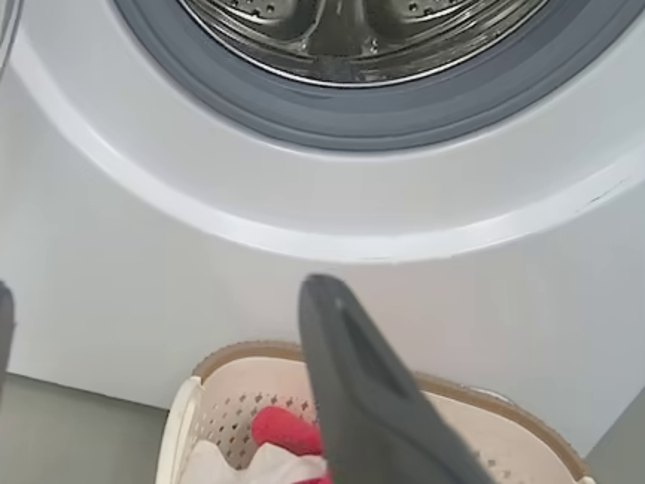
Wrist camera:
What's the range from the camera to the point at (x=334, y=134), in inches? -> approx. 20.6 inches
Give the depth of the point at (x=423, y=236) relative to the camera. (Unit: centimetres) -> approx. 55.7 centimetres
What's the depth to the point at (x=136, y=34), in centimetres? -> approx. 47.6 centimetres
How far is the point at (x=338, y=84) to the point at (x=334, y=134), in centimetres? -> approx. 3.7 centimetres
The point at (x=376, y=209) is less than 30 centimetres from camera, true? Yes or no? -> no
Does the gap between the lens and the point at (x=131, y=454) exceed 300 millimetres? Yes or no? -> yes
